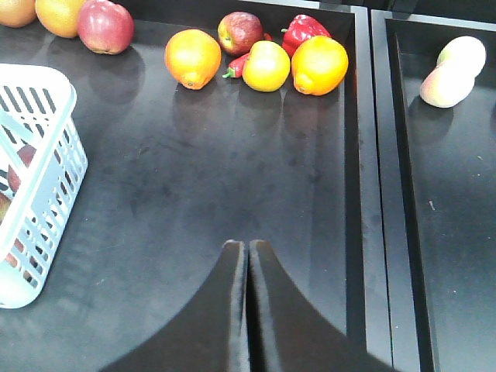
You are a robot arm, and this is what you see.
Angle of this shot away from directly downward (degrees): 34
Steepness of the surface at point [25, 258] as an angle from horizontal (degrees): 85
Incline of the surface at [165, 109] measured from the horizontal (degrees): 0
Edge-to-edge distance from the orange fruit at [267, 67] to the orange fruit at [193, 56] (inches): 1.6
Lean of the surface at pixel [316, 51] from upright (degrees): 64
